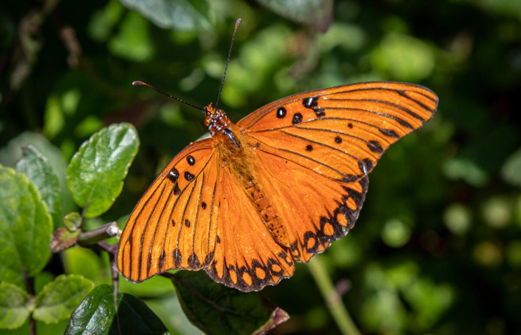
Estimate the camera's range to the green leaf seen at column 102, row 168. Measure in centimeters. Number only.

15.5

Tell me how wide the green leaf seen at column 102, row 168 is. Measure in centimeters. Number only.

1.1

